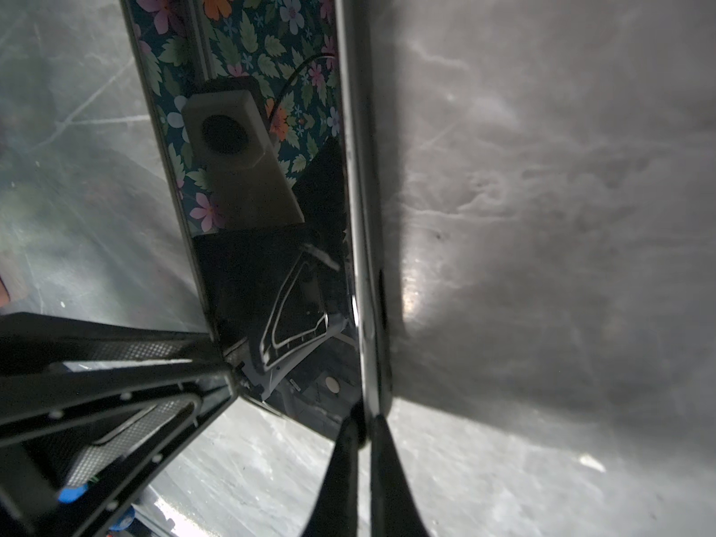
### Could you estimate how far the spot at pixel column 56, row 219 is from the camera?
16.3 cm

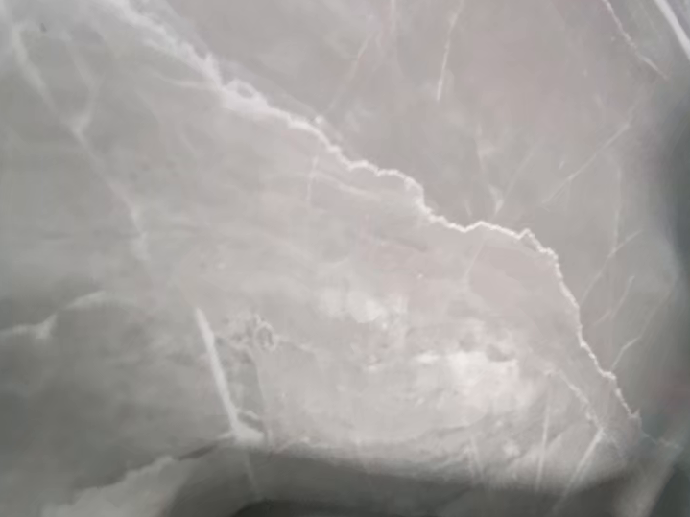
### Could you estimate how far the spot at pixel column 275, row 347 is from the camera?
11.1 cm

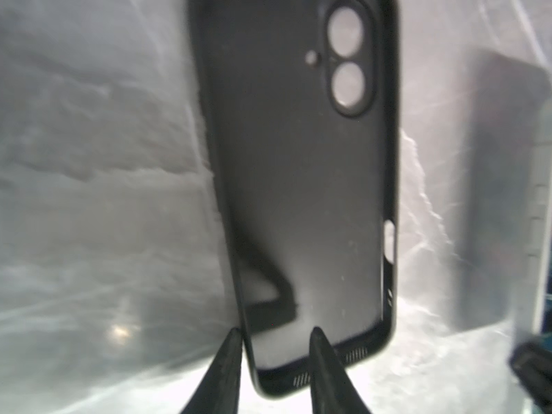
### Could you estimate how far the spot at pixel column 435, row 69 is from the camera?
11.1 cm

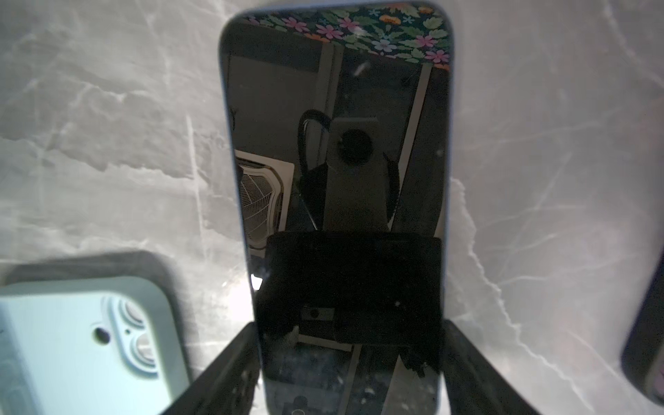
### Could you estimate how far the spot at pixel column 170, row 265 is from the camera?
9.2 cm

